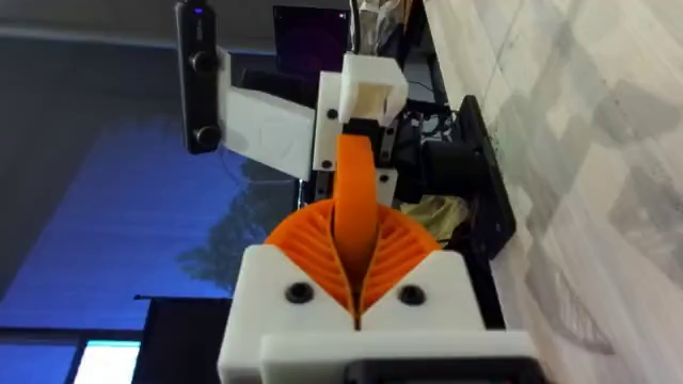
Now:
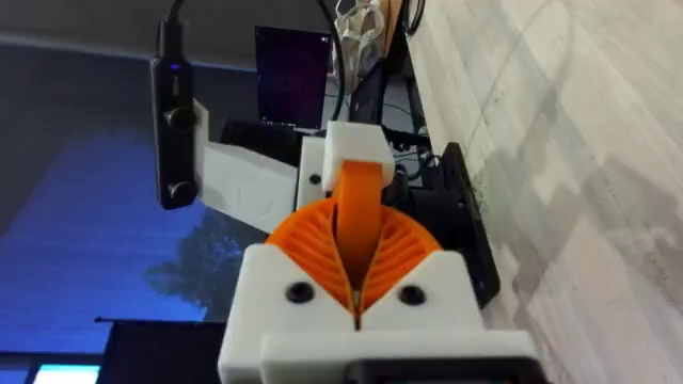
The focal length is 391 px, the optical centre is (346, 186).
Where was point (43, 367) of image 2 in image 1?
[89, 343]
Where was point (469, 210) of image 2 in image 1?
[485, 158]
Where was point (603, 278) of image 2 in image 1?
[614, 198]
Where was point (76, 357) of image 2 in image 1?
[121, 333]
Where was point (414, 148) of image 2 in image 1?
[434, 117]
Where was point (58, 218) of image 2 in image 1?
[95, 204]
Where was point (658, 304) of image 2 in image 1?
[666, 211]
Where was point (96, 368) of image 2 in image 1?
[138, 344]
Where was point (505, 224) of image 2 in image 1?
[520, 166]
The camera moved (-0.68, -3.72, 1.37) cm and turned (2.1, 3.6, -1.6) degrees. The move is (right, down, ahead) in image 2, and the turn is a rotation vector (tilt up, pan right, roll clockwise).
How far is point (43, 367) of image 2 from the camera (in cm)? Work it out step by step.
Same point in image 1: (89, 343)
Lens distortion: small
Without the rotation = (89, 343) rotated by (-2.1, -3.6, 1.6) degrees = (43, 360)
Shift in y = 360 − 367 = -7 px, too small to triangulate
Estimated depth ≈ 191.5 cm
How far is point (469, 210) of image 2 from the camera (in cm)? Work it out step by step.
Same point in image 1: (485, 158)
Lens distortion: small
Without the rotation = (485, 158) rotated by (-2.1, -3.6, 1.6) degrees = (458, 176)
Shift in y = 176 − 210 = -34 px
Pixels from centre = 176 − 186 = -10 px
Depth = (focal length × move down − pixels from centre × move ahead) / shift = (391 × (-3.72) − (-10) × 1.37) / (-34) = (-1454.52 − (-13.7)) / (-34) = -1440.82 / (-34) = 42.4 cm
